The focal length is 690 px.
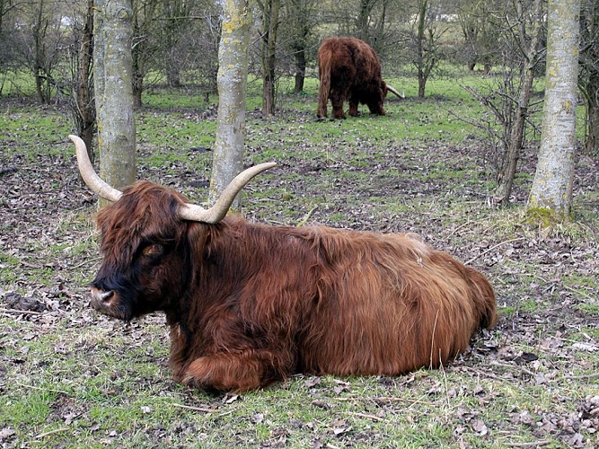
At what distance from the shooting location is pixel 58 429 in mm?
4073

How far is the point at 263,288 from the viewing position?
15.9 feet

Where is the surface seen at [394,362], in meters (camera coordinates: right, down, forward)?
(0.68, 0.98, 4.90)

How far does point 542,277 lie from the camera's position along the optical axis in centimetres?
698

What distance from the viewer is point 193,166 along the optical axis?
12820mm

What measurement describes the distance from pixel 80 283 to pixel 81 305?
653 mm

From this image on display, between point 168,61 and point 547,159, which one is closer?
point 547,159

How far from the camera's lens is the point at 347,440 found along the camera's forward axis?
3958 millimetres

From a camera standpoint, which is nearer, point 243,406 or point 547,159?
point 243,406

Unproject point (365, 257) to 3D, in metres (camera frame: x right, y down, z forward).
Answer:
(0.49, 0.24, 5.14)

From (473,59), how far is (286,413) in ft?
70.5

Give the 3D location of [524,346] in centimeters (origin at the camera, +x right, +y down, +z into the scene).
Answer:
(173, 94, 533)

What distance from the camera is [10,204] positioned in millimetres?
9882

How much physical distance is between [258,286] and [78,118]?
676 cm

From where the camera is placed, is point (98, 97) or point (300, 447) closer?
point (300, 447)

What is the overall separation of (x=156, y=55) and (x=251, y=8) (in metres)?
13.6

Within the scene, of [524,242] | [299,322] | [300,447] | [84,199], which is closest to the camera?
[300,447]

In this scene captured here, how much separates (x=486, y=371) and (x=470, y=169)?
8.21m

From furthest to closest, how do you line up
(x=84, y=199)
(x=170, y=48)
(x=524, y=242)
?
1. (x=170, y=48)
2. (x=84, y=199)
3. (x=524, y=242)

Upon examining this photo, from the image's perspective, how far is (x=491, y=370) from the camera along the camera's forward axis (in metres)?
4.93

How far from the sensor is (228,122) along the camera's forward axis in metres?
8.19

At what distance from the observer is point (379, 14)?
25.7 meters

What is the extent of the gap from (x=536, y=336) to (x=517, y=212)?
3.40 meters
